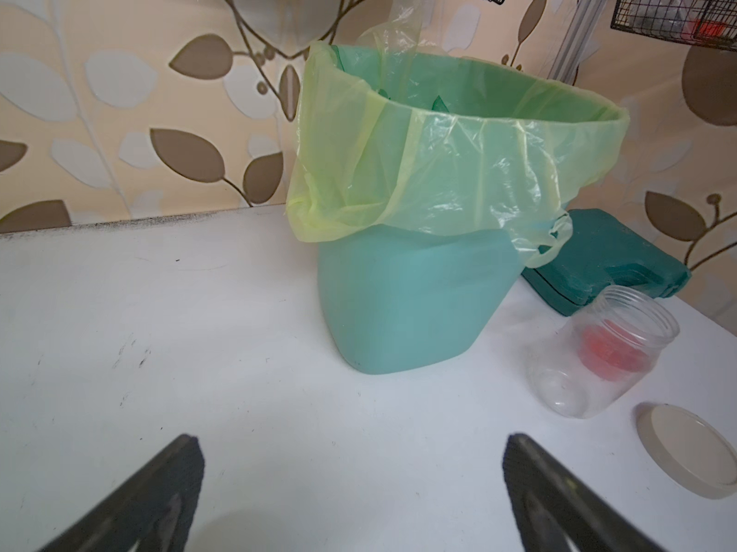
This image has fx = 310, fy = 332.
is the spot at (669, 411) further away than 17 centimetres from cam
Yes.

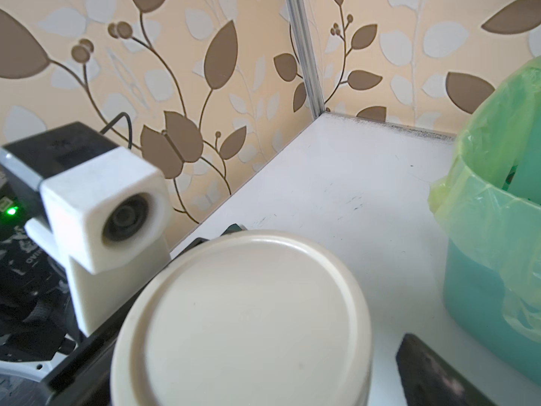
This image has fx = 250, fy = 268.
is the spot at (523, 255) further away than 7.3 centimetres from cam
Yes.

